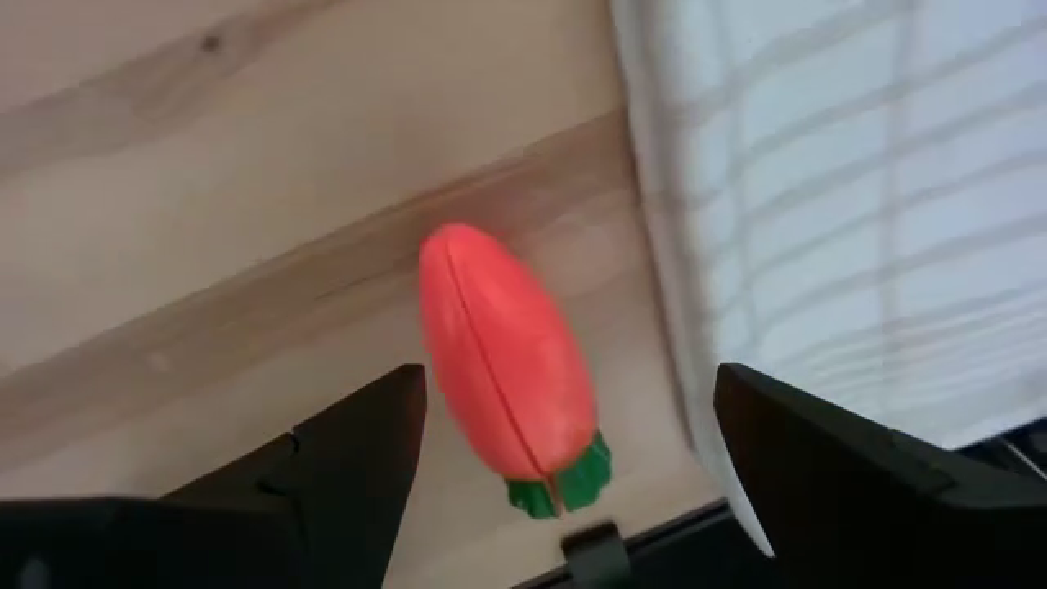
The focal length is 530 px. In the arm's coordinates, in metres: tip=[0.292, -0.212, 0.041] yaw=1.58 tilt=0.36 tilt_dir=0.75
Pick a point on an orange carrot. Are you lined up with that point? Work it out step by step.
Orange carrot: pixel (509, 375)
Spot straight below the gripper: (551, 337)
Offset right in the image ≈ -0.011 m
Offset up in the image ≈ -0.006 m
Image right, in the arm's axes = (cos(yaw), sin(yaw)) = (cos(1.58), sin(1.58)) = (-0.009, 1.000)
Image up, in the arm's axes = (-sin(yaw), cos(yaw)) = (-1.000, -0.009)
Move = offset right · image right + offset up · image up = -0.011 · (-0.009, 1.000) + (-0.006) · (-1.000, -0.009) = (0.006, -0.011) m
New position = tip + move = (0.292, -0.212) + (0.006, -0.011) = (0.298, -0.223) m
Distance to move = √(0.006² + (-0.011)²) = 0.013 m
Lined up (within 0.02 m)? 0.013 < 0.02, so yes
